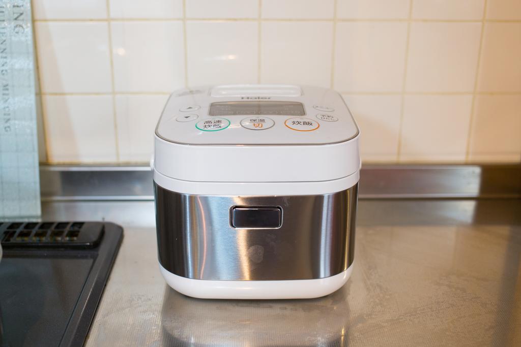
Question: What's the minimum gripper opening that fits around the white rice cooker seen at x=256, y=191?
[1] 0.158 m [2] 0.232 m
Answer: [2]

Question: The lcd display screen seen at x=257, y=108 is how far from the camera?
[1] 0.577 m [2] 0.351 m [3] 0.950 m [4] 0.213 m
Answer: [3]

Question: Range to the white center button seen at x=257, y=123?
[1] 0.896 m [2] 1.547 m [3] 0.301 m [4] 0.519 m
Answer: [1]

Question: Which object, the lcd display screen seen at x=257, y=108 or the white center button seen at x=257, y=123, has the longer longest side?
[1] the lcd display screen [2] the white center button
Answer: [1]

Question: I'm curious how long the stainless steel body panel seen at x=256, y=248 is.
[1] 0.431 m [2] 0.226 m
Answer: [2]

